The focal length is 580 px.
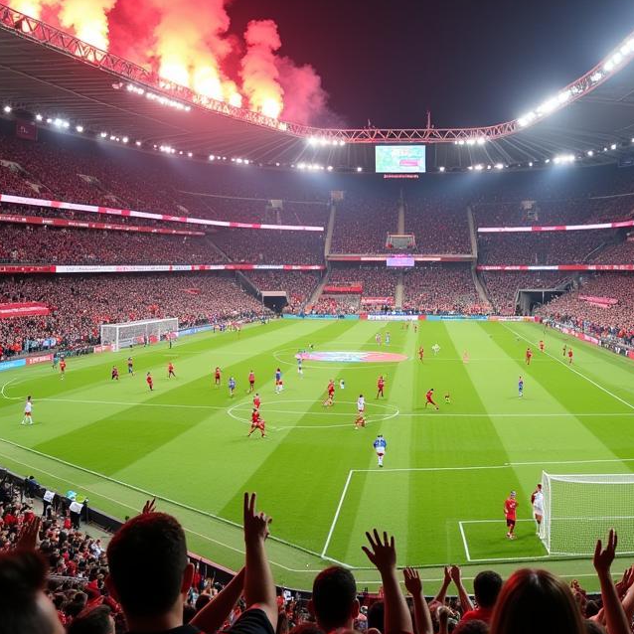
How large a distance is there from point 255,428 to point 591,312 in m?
47.3

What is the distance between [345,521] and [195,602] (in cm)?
662

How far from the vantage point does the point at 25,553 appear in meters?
2.24

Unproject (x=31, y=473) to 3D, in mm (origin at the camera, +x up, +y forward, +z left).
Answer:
(-5506, 22748, 10041)

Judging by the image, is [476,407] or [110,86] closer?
[476,407]

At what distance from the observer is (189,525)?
1826cm

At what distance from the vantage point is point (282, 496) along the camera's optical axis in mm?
19935

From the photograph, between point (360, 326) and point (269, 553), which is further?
point (360, 326)

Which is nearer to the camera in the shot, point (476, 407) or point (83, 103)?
point (476, 407)

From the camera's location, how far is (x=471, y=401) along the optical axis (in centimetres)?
3105

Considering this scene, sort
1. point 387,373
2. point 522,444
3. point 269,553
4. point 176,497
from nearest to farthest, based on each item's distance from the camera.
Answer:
point 269,553
point 176,497
point 522,444
point 387,373

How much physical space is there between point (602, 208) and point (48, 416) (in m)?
69.2

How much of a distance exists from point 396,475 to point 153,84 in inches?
1591

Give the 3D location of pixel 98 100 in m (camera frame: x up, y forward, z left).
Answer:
(19.38, 53.40, 19.13)

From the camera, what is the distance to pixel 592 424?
26209 millimetres

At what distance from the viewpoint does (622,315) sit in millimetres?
53306

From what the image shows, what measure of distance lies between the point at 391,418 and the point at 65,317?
33.7m

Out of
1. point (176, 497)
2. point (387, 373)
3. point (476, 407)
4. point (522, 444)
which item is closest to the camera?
point (176, 497)

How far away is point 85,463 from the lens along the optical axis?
23749 mm

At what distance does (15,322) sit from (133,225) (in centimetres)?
2561

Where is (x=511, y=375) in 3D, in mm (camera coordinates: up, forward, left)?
(-3869, 37882, -13084)

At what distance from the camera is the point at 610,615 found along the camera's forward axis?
340 cm

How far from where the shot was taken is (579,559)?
15296mm
